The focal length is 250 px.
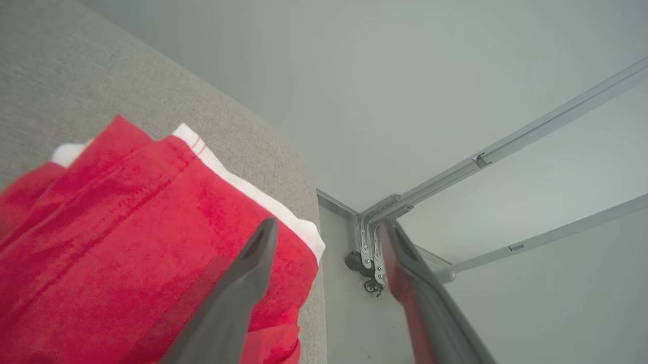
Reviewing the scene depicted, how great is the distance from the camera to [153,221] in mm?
160

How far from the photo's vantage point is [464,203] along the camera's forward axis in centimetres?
86.0

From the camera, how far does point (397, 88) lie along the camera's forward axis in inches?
22.49

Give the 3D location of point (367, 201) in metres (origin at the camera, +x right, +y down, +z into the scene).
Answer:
(0.145, 0.068, 0.847)

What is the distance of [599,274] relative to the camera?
531mm

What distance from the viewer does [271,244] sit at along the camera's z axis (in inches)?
3.54

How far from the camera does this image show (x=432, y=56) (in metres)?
0.525

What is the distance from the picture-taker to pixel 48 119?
148mm

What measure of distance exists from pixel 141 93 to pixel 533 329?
906mm

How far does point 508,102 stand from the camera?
1.974ft

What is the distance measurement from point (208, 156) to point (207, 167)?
1.3cm

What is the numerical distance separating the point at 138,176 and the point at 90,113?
56mm

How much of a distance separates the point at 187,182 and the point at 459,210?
0.914 meters

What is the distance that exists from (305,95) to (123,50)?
14.90 inches

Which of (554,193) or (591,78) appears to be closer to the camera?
(591,78)

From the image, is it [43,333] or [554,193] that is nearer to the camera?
[43,333]

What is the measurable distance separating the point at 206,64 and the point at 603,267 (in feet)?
3.168

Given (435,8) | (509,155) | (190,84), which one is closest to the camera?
(190,84)

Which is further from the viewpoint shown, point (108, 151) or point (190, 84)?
point (190, 84)

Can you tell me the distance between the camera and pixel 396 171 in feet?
2.463

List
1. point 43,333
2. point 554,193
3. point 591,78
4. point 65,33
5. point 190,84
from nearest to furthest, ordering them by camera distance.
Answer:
point 43,333
point 65,33
point 190,84
point 591,78
point 554,193

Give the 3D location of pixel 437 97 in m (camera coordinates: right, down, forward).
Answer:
(0.257, -0.190, 0.589)

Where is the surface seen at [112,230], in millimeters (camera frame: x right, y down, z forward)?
(-120, 27, 139)
